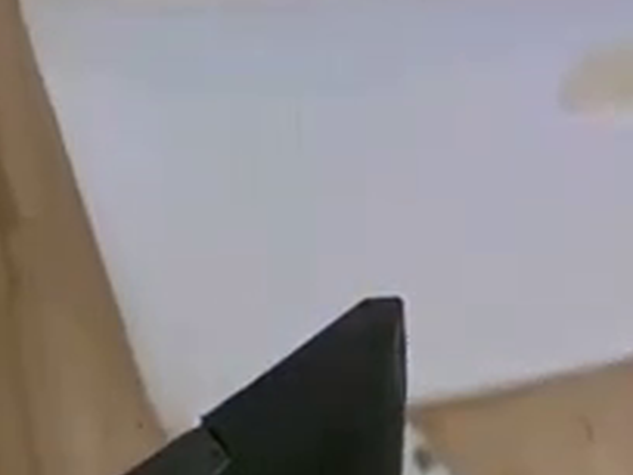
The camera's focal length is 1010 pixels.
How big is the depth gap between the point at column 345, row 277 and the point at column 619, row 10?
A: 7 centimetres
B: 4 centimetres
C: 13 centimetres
A
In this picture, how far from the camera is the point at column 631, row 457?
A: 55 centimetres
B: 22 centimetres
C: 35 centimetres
C
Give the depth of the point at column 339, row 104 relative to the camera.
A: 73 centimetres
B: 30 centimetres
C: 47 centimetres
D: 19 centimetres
D
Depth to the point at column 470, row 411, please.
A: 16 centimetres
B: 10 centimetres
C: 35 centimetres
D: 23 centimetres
C
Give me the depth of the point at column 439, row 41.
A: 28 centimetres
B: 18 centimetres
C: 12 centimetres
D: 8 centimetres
B
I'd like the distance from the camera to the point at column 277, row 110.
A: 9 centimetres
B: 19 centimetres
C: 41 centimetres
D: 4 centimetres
B
